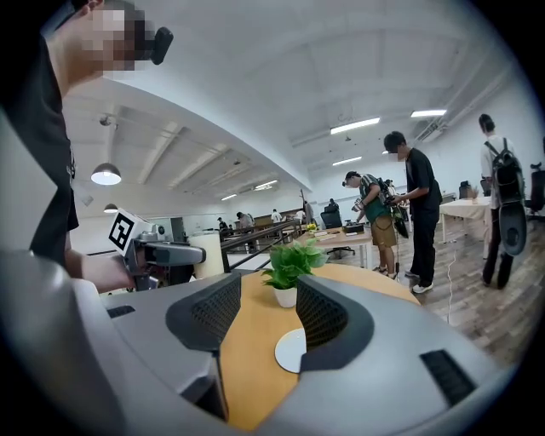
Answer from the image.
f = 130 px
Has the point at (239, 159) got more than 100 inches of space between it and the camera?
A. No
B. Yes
B
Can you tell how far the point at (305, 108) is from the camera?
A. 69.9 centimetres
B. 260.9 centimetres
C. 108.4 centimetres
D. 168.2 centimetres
B
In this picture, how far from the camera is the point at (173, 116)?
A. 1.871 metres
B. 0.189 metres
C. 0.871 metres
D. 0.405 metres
C
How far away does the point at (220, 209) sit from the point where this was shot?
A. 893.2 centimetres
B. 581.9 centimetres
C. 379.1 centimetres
B
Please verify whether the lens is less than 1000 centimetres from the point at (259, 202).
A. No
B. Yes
B
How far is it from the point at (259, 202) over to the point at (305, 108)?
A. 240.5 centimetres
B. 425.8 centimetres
B
